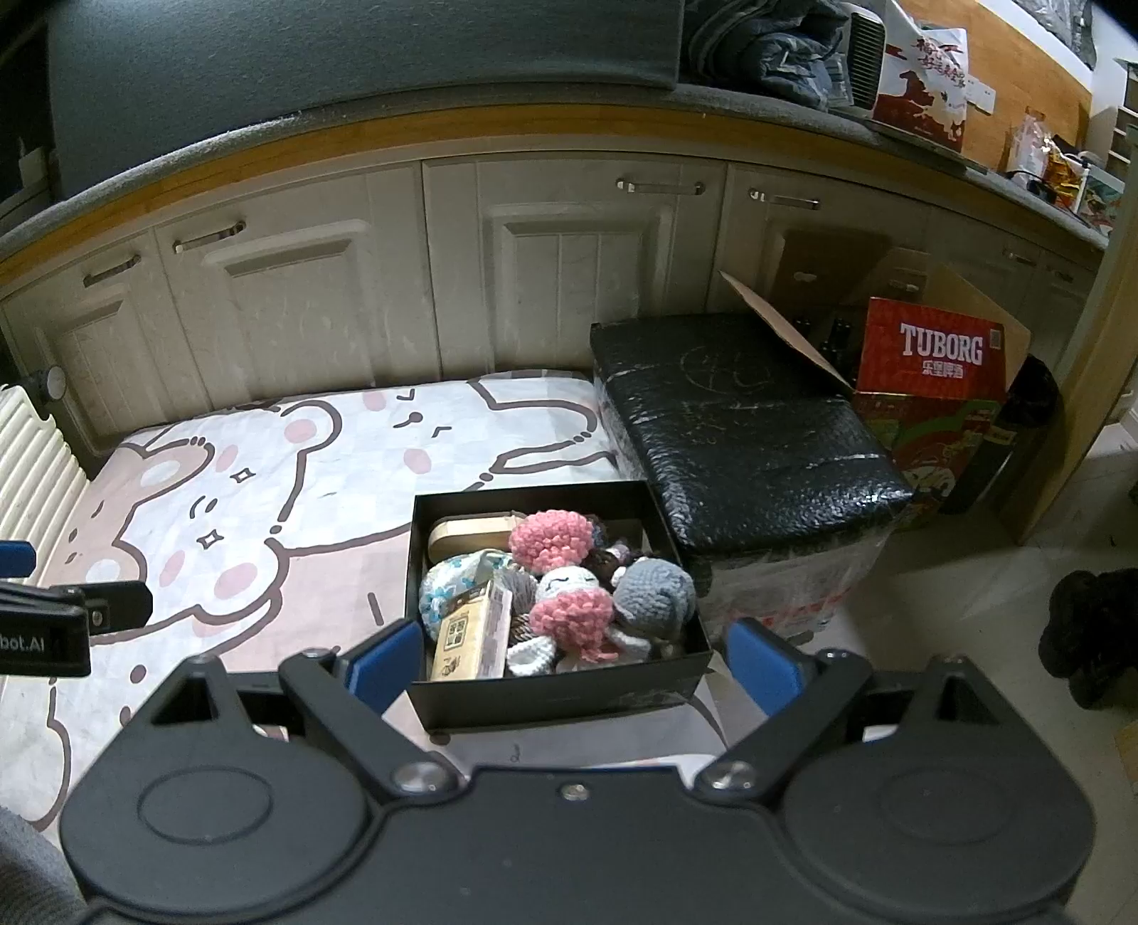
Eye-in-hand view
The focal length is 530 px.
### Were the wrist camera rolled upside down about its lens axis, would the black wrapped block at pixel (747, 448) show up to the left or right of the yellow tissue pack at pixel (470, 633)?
Left.

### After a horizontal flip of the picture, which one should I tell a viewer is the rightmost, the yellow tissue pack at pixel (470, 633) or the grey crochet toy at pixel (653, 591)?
The yellow tissue pack.

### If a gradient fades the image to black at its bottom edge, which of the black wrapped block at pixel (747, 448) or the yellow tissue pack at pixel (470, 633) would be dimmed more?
The yellow tissue pack.

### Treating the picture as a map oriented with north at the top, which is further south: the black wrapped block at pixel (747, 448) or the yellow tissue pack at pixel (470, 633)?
The yellow tissue pack.

